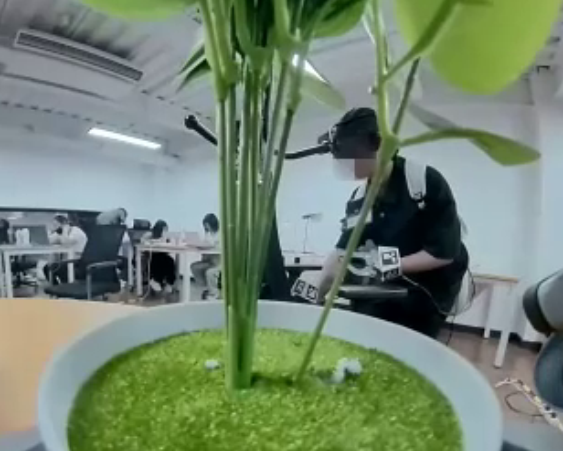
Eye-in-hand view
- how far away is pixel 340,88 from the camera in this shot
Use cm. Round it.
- Roughly 359 cm
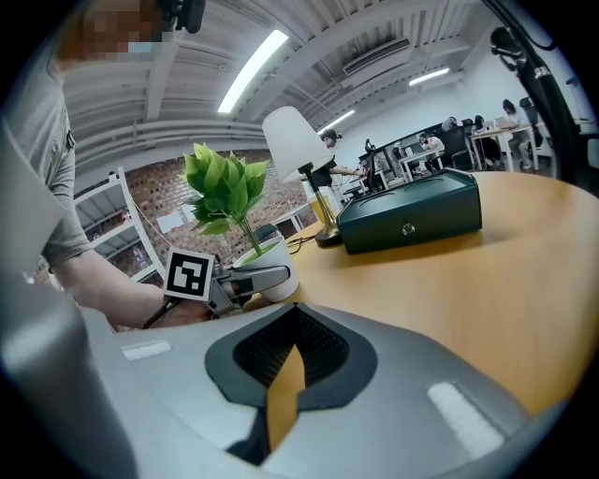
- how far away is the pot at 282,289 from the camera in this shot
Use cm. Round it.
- Roughly 25 cm
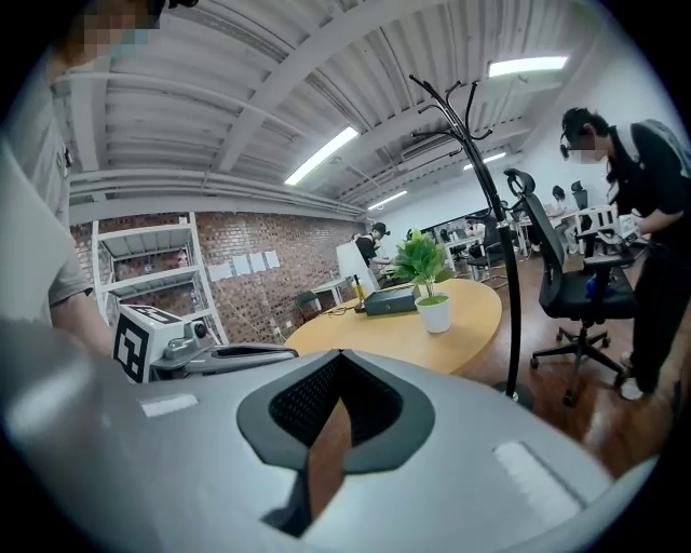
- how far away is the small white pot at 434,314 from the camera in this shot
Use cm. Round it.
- Roughly 41 cm
